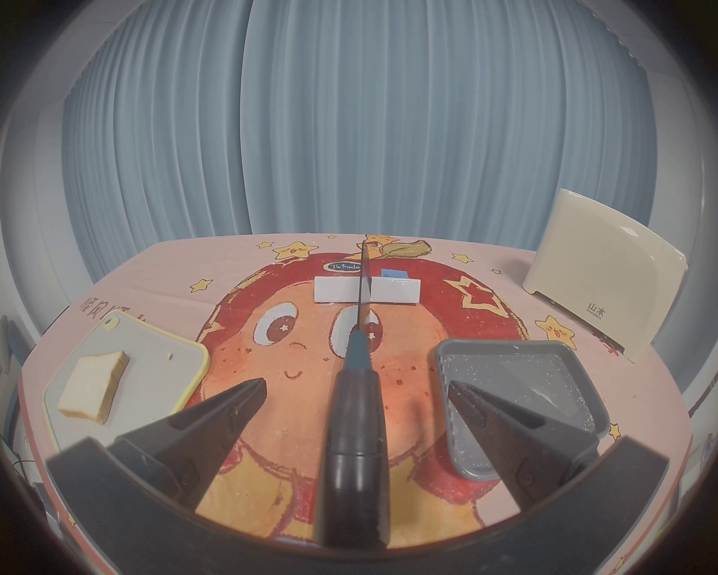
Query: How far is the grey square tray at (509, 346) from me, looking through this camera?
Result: Seen from the camera, the grey square tray at (509, 346) lies at a depth of 14.6 centimetres.
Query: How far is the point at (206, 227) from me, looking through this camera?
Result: Seen from the camera, the point at (206, 227) lies at a depth of 89.8 centimetres.
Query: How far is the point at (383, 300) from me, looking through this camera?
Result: Seen from the camera, the point at (383, 300) lies at a depth of 20.8 centimetres.
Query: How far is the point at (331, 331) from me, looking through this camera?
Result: Seen from the camera, the point at (331, 331) lies at a depth of 17.7 centimetres.
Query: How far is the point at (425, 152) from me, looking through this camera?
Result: Seen from the camera, the point at (425, 152) lies at a depth of 68.9 centimetres.
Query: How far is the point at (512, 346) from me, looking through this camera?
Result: Seen from the camera, the point at (512, 346) lies at a depth of 14.5 centimetres.
